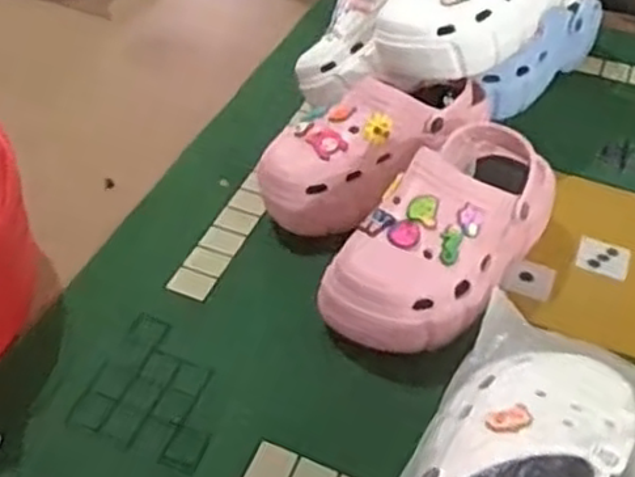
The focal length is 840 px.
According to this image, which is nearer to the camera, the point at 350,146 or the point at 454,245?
the point at 454,245

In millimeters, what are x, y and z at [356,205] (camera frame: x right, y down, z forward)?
(35, -32, 793)

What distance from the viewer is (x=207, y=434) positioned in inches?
25.42

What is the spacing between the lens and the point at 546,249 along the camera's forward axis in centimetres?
81.6

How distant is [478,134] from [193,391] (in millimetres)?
351

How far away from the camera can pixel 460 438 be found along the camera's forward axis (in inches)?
21.77

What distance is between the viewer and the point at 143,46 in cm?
108.8

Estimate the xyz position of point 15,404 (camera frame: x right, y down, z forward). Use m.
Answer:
(-0.239, 0.130, 0.649)

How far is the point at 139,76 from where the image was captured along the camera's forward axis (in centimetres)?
103.3

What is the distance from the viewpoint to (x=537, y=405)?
1.853 ft

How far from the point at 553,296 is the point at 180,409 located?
1.137 feet

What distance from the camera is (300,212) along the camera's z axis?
77.2 centimetres

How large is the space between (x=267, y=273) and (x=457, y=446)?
0.286 meters

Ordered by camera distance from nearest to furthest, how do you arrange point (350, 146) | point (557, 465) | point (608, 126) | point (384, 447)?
point (557, 465) < point (384, 447) < point (350, 146) < point (608, 126)

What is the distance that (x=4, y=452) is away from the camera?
62.6cm

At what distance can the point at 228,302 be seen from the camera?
751 millimetres

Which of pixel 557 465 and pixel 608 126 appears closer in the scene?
pixel 557 465

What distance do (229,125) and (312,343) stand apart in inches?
13.50

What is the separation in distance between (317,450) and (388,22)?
42.6 cm

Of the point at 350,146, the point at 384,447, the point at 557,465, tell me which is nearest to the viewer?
the point at 557,465

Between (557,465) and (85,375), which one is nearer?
(557,465)

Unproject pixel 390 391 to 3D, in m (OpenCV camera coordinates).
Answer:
(0.056, 0.120, 0.681)

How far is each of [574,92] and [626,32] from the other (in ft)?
0.607
